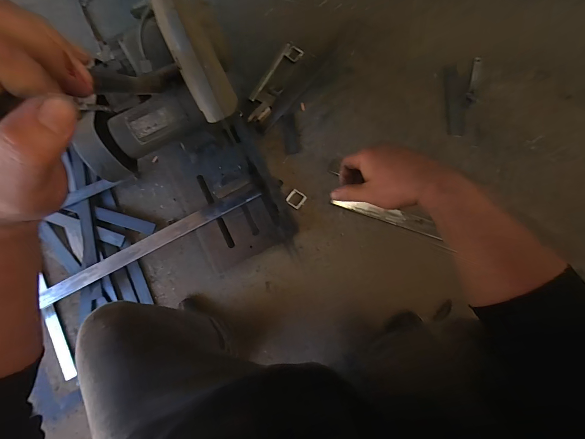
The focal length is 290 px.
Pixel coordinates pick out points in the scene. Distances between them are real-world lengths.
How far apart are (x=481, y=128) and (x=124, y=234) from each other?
123.7 centimetres

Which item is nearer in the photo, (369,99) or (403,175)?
(403,175)

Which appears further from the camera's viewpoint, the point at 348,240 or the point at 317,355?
the point at 348,240

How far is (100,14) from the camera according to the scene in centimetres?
110.9

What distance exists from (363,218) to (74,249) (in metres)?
0.955

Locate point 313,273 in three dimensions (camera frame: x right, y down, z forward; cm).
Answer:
(6.5, 16.6, 88.4)

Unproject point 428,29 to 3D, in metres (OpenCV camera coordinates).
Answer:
(0.462, -0.643, 0.968)

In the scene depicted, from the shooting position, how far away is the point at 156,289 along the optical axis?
91.5 centimetres

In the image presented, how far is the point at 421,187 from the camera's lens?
13.01 inches

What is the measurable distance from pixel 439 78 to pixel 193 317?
1045 mm

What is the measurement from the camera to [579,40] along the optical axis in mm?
883

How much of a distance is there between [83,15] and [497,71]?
59.33 inches

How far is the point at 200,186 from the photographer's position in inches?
35.81

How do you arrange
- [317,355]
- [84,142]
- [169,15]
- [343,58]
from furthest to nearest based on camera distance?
[343,58]
[317,355]
[84,142]
[169,15]

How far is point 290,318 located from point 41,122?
817mm

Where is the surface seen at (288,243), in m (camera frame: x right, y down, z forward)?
(-0.013, 0.074, 0.891)

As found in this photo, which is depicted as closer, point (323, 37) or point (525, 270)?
point (525, 270)

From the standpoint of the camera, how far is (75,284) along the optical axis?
86.4 cm

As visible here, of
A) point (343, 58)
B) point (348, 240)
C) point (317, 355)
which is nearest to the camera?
point (317, 355)

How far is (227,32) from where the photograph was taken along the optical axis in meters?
1.084

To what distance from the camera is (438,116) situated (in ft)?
2.966

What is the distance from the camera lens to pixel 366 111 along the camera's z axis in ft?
3.243

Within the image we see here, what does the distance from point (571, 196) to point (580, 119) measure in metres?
0.232
